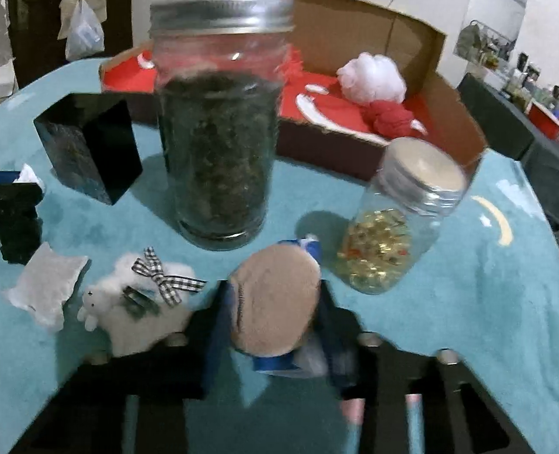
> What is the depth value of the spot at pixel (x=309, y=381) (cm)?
The depth is 10.8 cm.
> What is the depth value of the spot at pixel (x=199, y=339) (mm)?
It's about 75 mm away.
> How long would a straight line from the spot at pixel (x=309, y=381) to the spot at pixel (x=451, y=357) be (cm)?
Around 6.6 cm.
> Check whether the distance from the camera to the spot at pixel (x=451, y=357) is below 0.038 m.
No.
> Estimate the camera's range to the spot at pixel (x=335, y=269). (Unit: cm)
It's 15.2 cm away.
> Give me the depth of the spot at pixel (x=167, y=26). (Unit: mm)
About 63 mm.
